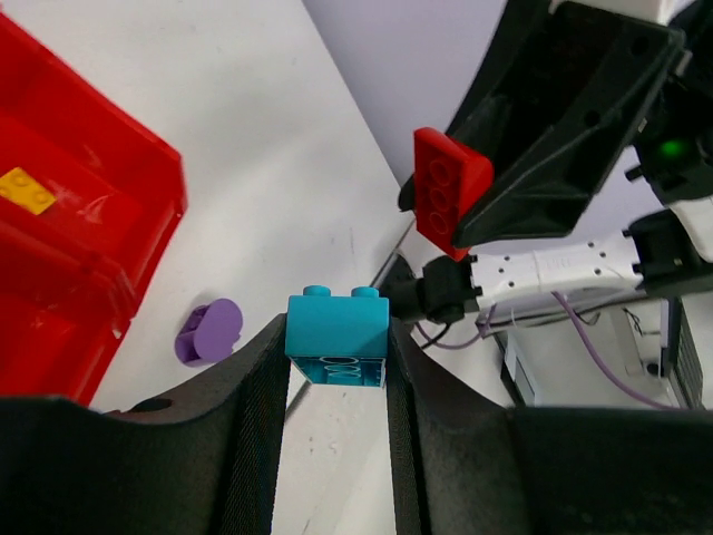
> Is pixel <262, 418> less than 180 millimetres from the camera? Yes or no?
yes
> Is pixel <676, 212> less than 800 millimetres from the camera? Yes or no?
yes
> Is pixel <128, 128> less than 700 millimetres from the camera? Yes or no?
yes
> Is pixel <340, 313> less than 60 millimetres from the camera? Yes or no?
no
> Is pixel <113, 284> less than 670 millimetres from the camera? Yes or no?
yes
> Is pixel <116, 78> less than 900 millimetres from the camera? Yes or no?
yes
